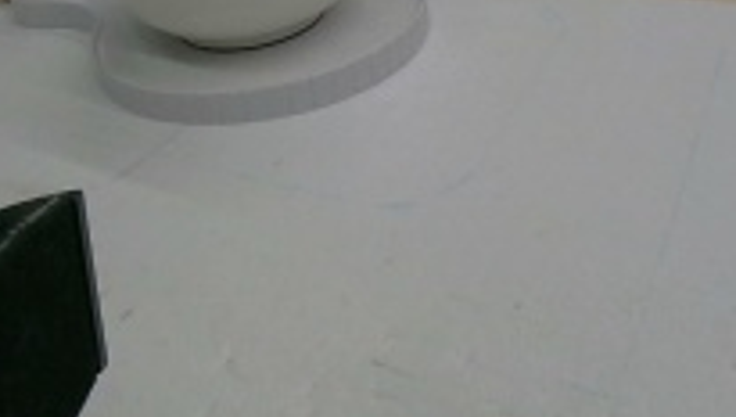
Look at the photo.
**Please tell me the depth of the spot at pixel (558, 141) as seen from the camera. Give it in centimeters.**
29.9 cm

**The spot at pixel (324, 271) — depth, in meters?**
0.257 m

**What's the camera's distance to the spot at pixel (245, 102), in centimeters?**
33.1 cm

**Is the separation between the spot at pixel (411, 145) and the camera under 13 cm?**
no

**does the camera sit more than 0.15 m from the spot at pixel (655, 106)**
yes

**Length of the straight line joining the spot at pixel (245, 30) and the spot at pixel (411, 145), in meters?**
0.092 m

